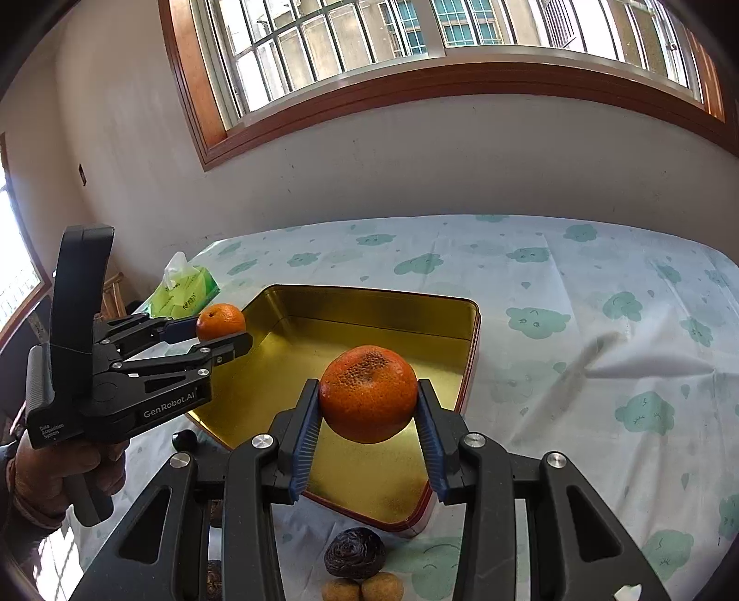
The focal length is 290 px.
- depth from camera for pixel (342, 153)
A rough figure will do. Tell me briefly.
- Roughly 58 cm.
- depth from camera for pixel (397, 135)
A rough figure will do. Tell me briefly.
- Roughly 51 cm.
- depth from camera for pixel (290, 262)
A rough figure will do. Tell me briefly.
- Roughly 47 cm.
- depth from camera for pixel (530, 282)
A rough figure will do. Tell me briefly.
- Roughly 29 cm.
- depth from camera for pixel (436, 319)
A rough figure will do. Tell me briefly.
- Roughly 25 cm.
- depth from camera for pixel (194, 446)
A rough figure will do. Tell me briefly.
- Roughly 21 cm.
- what is distance of pixel (515, 363) to the camera
A rough figure will do. Answer in a sentence.
- It's 22 cm away.
- What's the spatial distance between pixel (530, 282) and pixel (194, 446)? A rough figure will do. Answer in a sentence.
- It's about 40 cm.
